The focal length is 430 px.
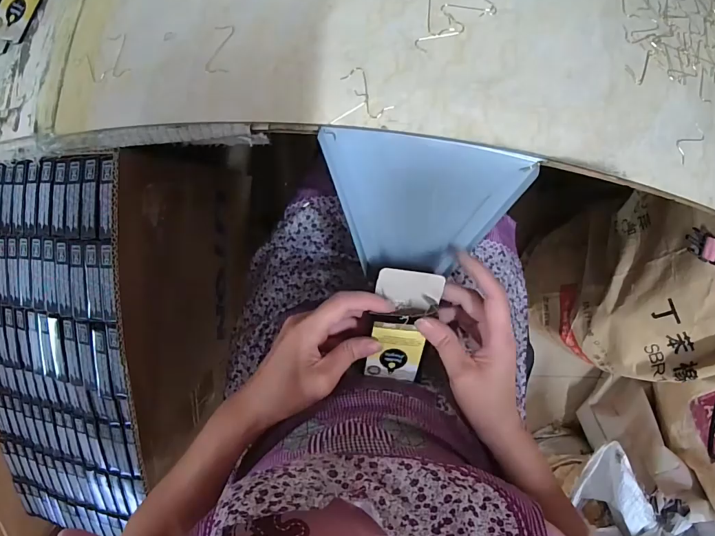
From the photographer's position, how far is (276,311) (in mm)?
441

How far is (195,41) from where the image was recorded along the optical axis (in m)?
0.251

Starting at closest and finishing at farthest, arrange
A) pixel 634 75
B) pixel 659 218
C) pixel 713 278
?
pixel 634 75, pixel 713 278, pixel 659 218

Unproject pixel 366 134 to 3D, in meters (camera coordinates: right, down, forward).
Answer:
(0.005, -0.086, 0.264)

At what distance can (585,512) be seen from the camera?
28.86 inches

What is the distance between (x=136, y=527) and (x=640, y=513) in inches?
34.38

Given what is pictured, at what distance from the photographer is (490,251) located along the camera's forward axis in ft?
1.623

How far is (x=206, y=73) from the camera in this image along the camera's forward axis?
25.5 centimetres

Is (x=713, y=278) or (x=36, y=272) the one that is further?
(x=713, y=278)

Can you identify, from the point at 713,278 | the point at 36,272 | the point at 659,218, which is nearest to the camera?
the point at 36,272

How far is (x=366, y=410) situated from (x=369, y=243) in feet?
0.440

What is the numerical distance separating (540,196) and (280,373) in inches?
31.32

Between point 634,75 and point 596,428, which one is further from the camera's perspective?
point 596,428

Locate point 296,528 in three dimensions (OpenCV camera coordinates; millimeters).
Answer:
(-35, 136, 192)

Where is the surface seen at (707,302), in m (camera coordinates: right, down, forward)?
(0.476, 0.030, 0.432)

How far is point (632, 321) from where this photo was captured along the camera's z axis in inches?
21.74

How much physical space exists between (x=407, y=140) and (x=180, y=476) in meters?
0.315

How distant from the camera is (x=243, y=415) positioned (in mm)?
313

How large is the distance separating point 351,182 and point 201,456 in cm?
24.6

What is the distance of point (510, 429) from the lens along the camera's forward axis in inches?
12.11

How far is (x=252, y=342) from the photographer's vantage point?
1.392ft

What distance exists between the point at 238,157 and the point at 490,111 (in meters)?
0.806

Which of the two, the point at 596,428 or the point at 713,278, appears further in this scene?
the point at 596,428
